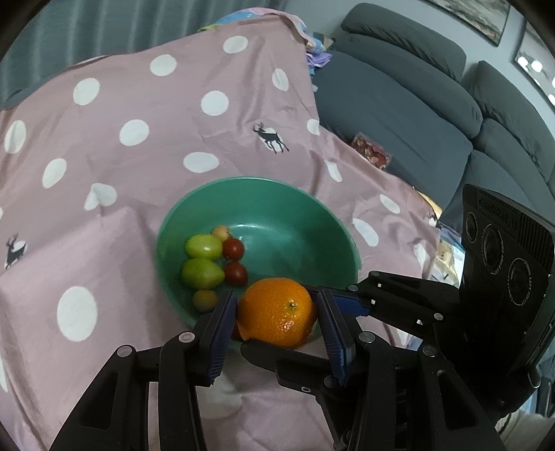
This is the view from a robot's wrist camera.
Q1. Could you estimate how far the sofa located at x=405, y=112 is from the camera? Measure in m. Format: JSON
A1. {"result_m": 0.578}

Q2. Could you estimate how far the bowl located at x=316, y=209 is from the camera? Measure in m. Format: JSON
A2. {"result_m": 0.276}

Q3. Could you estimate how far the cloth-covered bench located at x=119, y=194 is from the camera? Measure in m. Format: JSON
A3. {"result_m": 0.286}

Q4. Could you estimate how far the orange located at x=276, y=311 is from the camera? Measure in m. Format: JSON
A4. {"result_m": 0.101}

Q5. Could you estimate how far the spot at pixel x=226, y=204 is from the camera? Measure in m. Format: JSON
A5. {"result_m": 0.278}

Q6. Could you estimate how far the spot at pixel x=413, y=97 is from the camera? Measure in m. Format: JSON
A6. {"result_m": 0.589}

